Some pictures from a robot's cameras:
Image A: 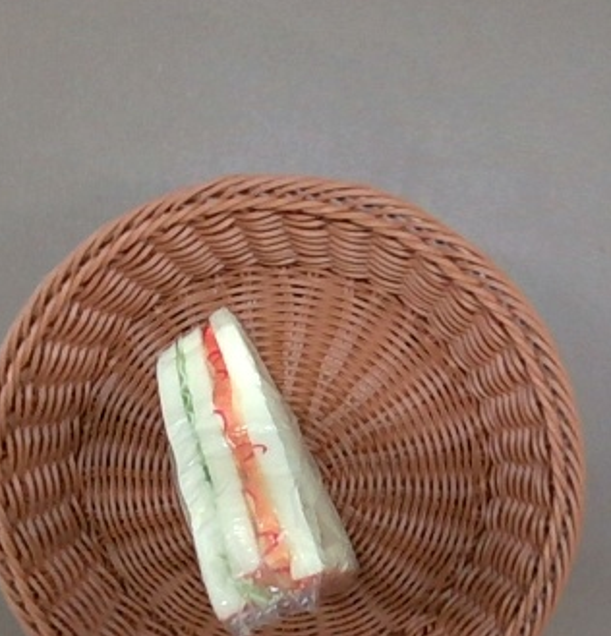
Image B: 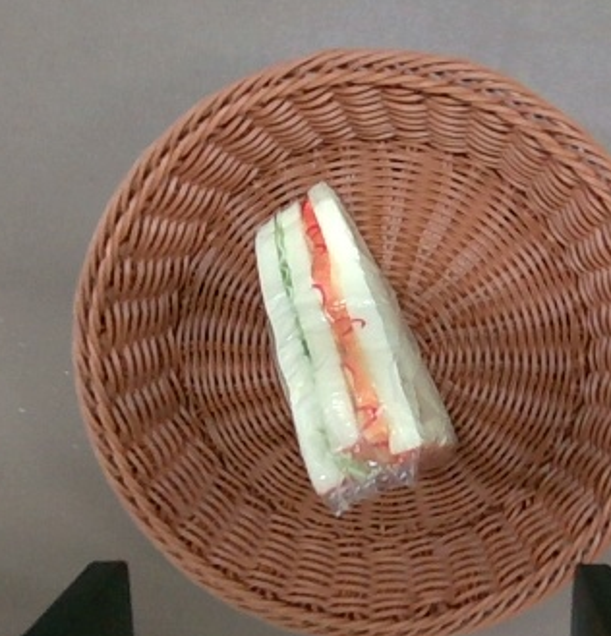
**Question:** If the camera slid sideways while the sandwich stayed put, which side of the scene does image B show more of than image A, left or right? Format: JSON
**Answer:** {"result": "left"}

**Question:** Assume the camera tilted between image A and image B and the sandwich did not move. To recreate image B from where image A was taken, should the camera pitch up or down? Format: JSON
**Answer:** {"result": "down"}

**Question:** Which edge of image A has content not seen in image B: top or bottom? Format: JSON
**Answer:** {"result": "top"}

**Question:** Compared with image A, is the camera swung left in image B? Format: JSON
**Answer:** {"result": "yes"}

